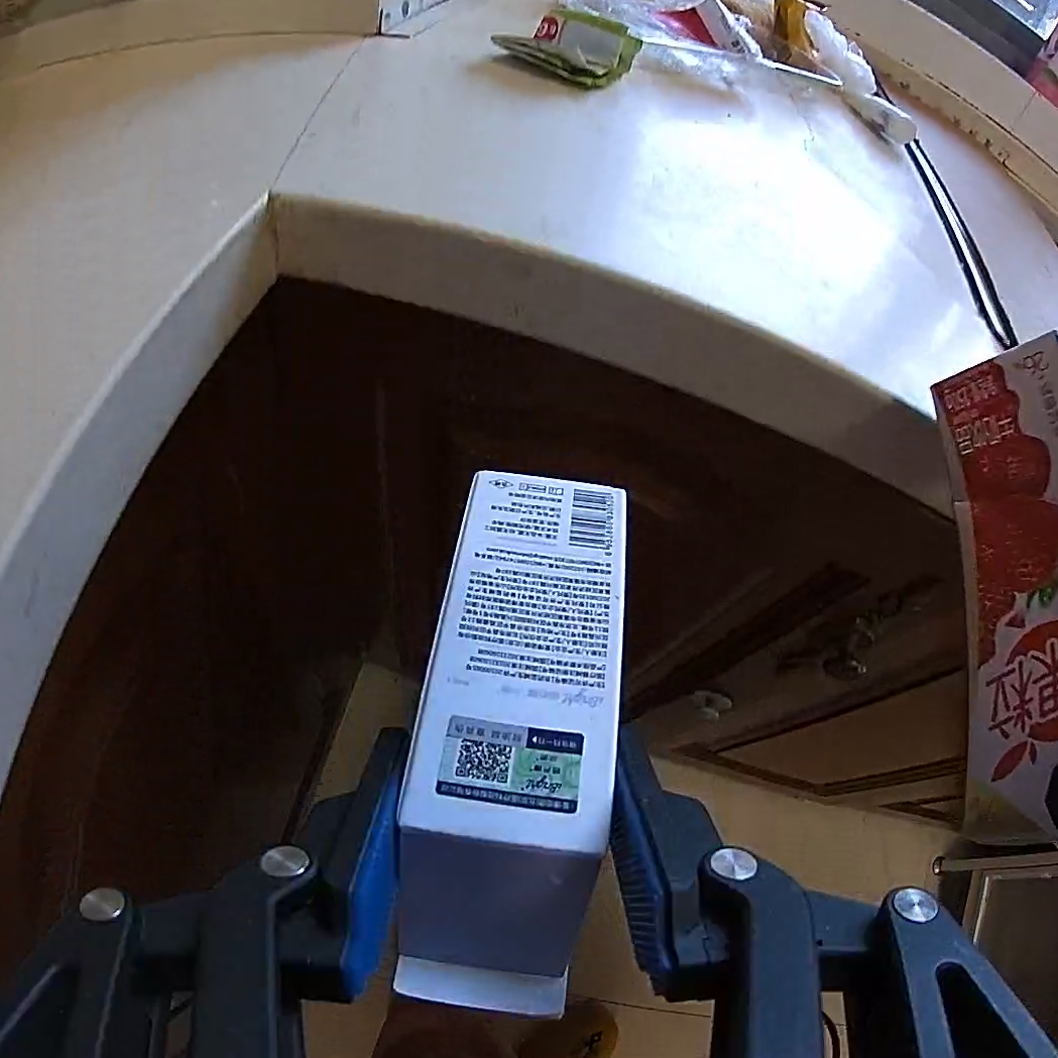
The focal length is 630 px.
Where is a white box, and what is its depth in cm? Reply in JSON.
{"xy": [525, 673], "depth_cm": 10.9}
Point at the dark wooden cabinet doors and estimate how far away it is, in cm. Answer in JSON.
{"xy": [259, 533], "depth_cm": 33.4}
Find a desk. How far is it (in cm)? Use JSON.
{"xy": [601, 170], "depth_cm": 19.8}
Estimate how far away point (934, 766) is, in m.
0.542
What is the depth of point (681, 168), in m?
0.208
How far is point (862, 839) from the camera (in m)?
0.836
